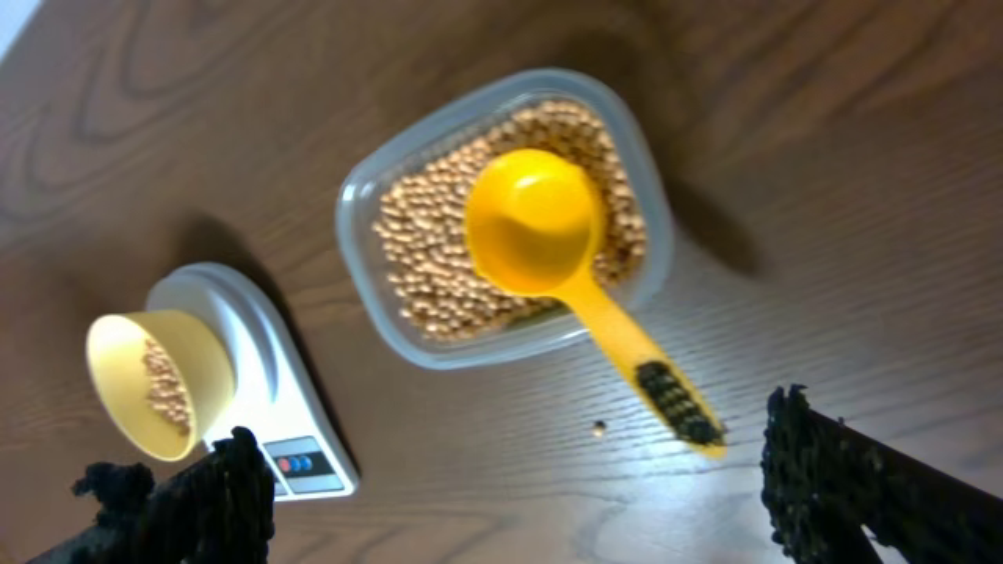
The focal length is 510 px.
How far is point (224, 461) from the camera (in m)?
0.084
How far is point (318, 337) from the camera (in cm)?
39.8
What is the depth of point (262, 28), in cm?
34.1
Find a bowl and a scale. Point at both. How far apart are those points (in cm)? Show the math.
Bowl: at (119, 373), depth ≈ 40.5 cm
Scale: at (276, 408), depth ≈ 40.7 cm
Difference across the image ≈ 12.9 cm
Depth difference = 40.7 - 40.5 = 0.2 cm
Straight-line distance = √(difference across the image² + depth difference²) = √(12.9² + 0.2²) = 12.9 cm
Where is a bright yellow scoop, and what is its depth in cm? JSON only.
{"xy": [535, 220], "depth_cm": 23.1}
